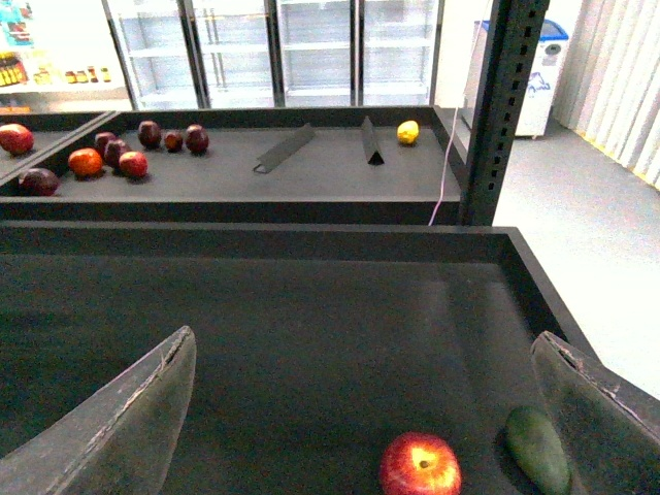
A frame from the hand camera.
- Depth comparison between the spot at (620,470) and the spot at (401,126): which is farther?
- The spot at (401,126)
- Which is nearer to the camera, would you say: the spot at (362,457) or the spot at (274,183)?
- The spot at (362,457)
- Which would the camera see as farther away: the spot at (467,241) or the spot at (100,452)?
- The spot at (467,241)
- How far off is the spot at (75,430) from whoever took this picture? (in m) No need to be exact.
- 0.07 m
